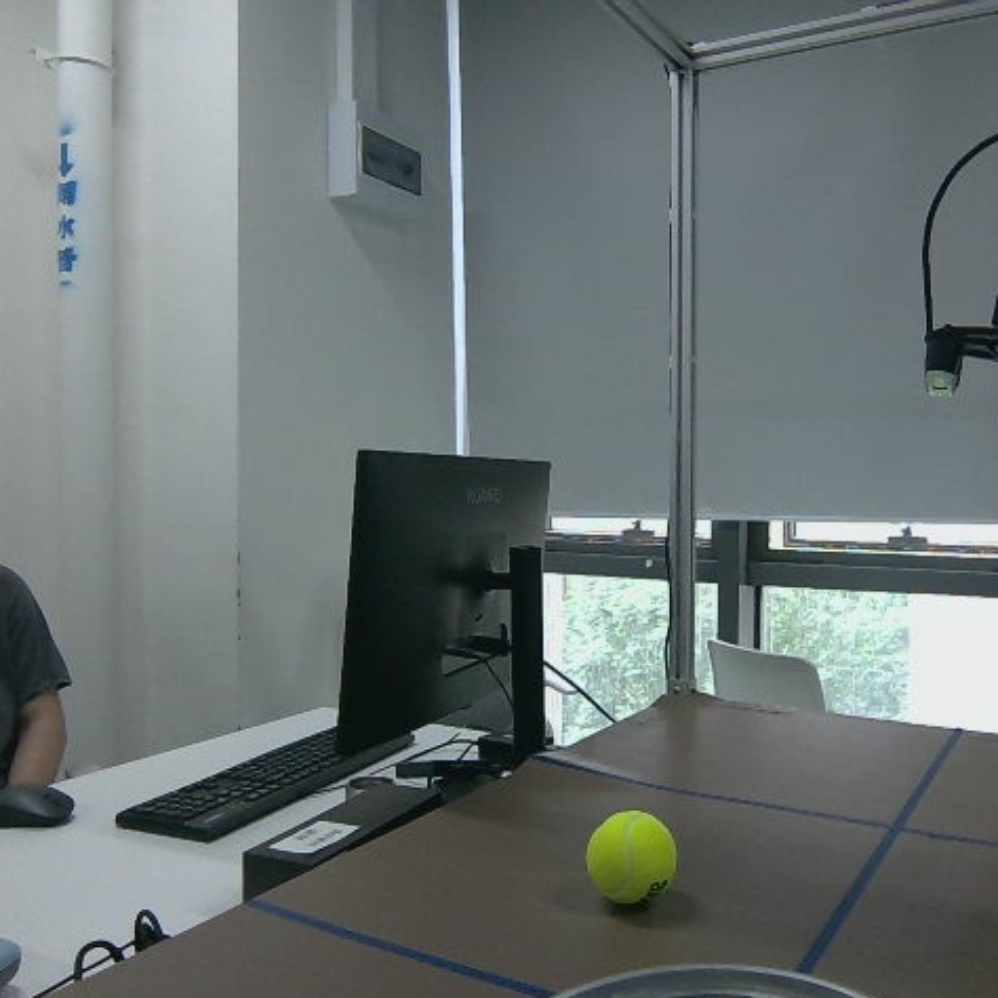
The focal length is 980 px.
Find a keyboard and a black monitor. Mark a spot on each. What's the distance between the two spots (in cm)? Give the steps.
Keyboard: pixel (241, 794), depth ≈ 121.4 cm
Black monitor: pixel (445, 527), depth ≈ 115.2 cm
Gap in the image plane ≈ 42.6 cm
Depth gap = 121.4 − 115.2 = 6.2 cm
Distance = √(gap in the image plane² + depth gap²) = √(42.6² + 6.2²) = 43.0 cm
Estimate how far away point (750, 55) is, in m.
1.351
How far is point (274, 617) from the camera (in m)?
2.343
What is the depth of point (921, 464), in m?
2.510
